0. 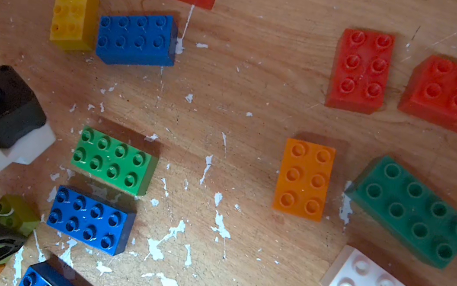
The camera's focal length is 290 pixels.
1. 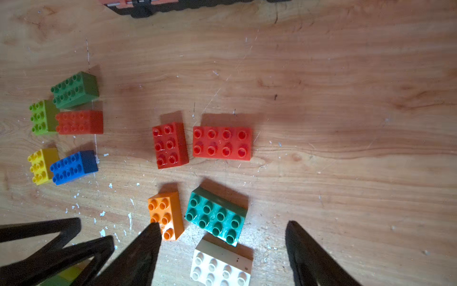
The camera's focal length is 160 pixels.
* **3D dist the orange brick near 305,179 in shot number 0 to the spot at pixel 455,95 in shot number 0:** 10.0 centimetres
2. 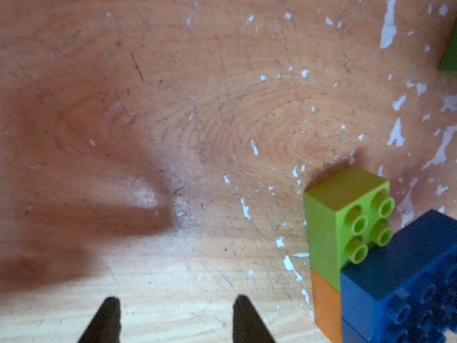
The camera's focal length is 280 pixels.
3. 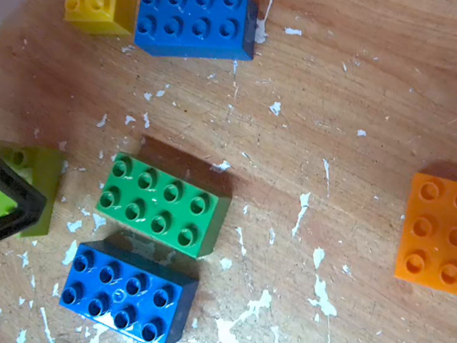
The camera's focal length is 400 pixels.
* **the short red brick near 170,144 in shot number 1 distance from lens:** 18.7 centimetres
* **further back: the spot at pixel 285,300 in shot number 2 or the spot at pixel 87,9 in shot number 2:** the spot at pixel 285,300 in shot number 2
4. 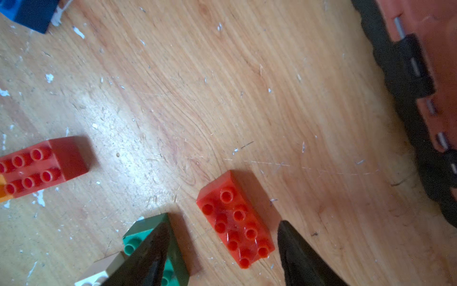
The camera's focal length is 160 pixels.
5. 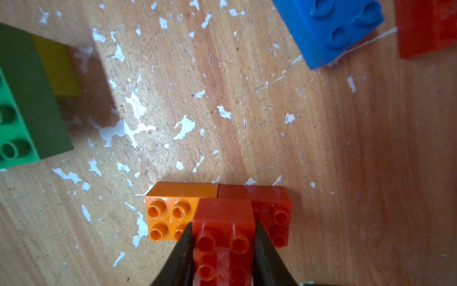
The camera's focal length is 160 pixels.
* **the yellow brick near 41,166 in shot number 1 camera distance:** 25.8 centimetres
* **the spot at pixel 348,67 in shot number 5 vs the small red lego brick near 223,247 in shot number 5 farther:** the spot at pixel 348,67 in shot number 5
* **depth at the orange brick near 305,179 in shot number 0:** 20.6 centimetres
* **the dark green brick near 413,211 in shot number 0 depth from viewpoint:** 19.7 centimetres
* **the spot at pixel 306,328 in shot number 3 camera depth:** 21.3 centimetres
